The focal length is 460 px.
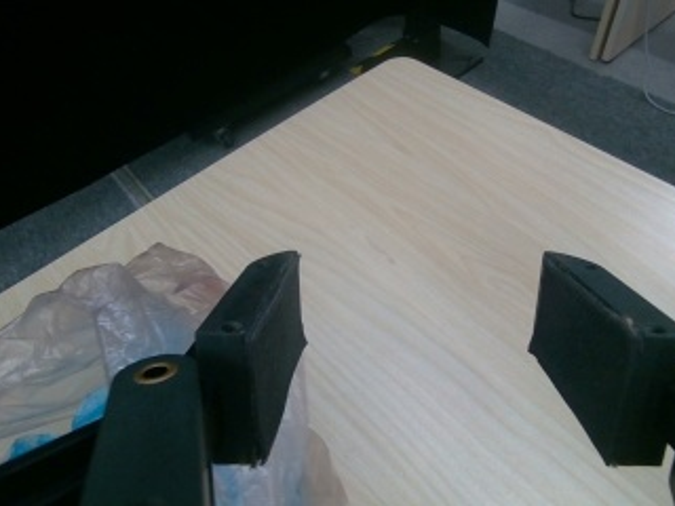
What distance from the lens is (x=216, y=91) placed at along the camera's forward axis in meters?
1.11

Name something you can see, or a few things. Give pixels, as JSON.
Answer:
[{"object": "bag", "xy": [89, 317]}]

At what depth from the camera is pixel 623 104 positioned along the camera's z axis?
1.32 m

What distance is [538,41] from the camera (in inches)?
61.81

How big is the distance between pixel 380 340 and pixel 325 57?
4.325 feet

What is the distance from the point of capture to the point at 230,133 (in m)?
1.37

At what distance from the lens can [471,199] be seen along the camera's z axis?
36.6cm

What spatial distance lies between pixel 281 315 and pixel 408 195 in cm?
30.6

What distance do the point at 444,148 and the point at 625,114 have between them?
3.987ft

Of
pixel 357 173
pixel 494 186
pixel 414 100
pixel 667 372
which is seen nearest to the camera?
pixel 667 372

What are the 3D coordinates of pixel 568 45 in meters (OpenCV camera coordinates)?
(0.810, -0.730, 1.535)

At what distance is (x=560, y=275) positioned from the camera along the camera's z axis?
8.8 cm

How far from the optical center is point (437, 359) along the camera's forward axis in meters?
0.29

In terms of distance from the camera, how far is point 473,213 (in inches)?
14.03

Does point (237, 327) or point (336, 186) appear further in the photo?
point (336, 186)

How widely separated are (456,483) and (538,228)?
0.19 metres

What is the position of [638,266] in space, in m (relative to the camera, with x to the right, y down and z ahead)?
(0.212, 0.010, 0.305)

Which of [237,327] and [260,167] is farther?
[260,167]
